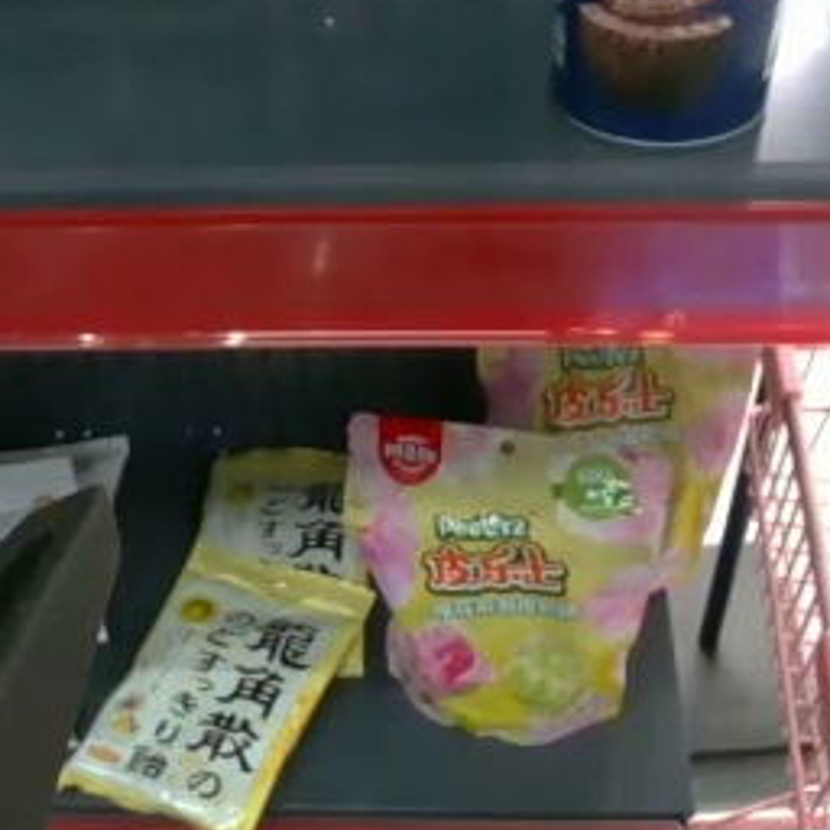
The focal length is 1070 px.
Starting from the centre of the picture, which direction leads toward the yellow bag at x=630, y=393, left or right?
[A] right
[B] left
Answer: A
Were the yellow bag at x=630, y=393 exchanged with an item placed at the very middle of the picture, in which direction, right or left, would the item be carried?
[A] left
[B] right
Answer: B
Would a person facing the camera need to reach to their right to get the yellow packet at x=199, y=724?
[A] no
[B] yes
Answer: B
